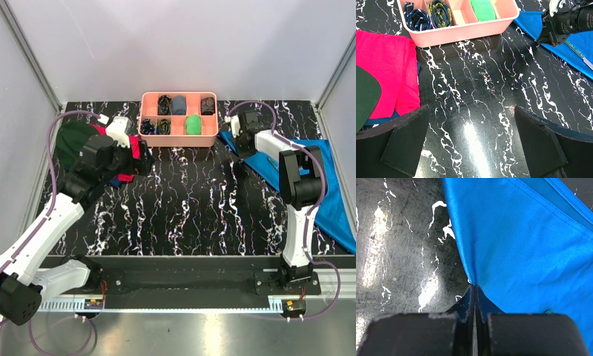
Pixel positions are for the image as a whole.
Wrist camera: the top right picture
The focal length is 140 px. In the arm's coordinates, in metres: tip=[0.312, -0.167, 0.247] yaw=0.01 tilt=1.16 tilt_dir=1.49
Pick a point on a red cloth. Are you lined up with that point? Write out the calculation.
Red cloth: pixel (389, 71)
Spot straight below the gripper: (453, 122)
Gap right in the picture ≈ -0.158 m
Gap up in the picture ≈ 0.113 m
Picture right, in the arm's axes = (cos(yaw), sin(yaw)) = (cos(0.01), sin(0.01)) = (1.000, 0.010)
Picture up, in the arm's axes = (-sin(yaw), cos(yaw)) = (-0.010, 1.000)
Move = gap right × picture right + gap up × picture up = -0.158 × (1.000, 0.010) + 0.113 × (-0.010, 1.000) = (-0.159, 0.111) m
Target = tip + move = (0.312, -0.167) + (-0.159, 0.111) = (0.153, -0.056) m
Distance to move = √((-0.159)² + 0.111²) = 0.194 m
Lined up (within 0.02 m)? 0.194 ≥ 0.02, so no
